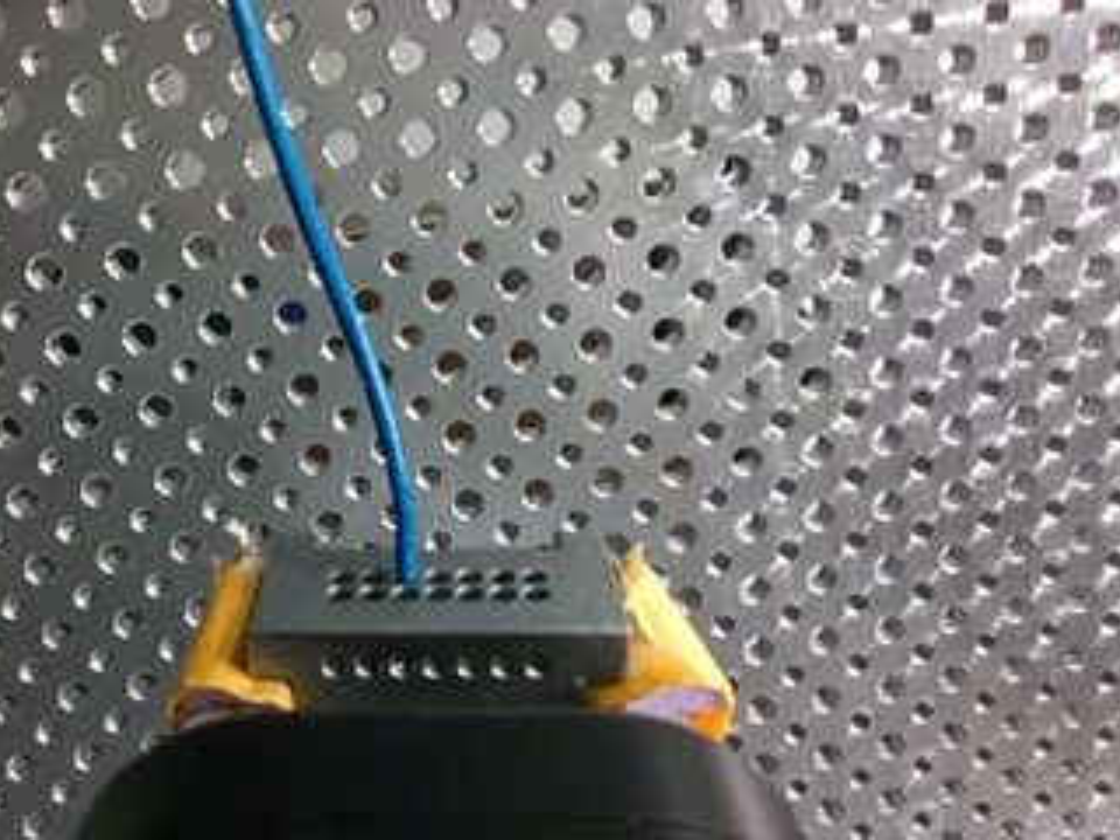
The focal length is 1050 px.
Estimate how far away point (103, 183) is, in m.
0.27
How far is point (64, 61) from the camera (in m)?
0.26
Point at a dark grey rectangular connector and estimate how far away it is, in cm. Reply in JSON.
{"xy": [502, 635], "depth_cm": 12.0}
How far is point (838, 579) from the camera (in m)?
0.31
